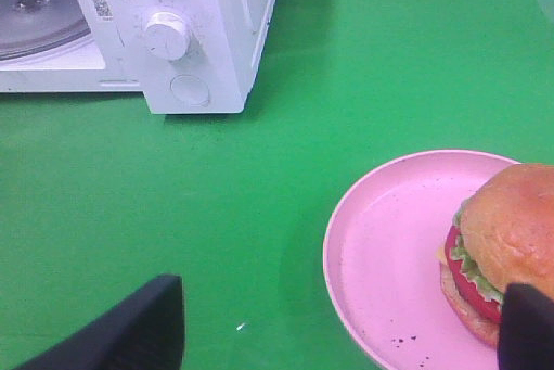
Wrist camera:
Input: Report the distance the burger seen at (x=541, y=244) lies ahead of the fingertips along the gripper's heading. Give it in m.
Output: The gripper's remaining advance to be level with the burger seen at (x=541, y=244) is 0.170 m.
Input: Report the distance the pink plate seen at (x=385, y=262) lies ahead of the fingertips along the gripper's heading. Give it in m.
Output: The gripper's remaining advance to be level with the pink plate seen at (x=385, y=262) is 0.261 m.
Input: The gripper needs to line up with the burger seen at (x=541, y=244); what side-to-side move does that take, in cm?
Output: In the left-right direction, the burger seen at (x=541, y=244) is displaced from the claw by 11.3 cm right.
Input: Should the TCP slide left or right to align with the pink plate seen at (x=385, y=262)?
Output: With respect to the fingers, the pink plate seen at (x=385, y=262) is located on the right.
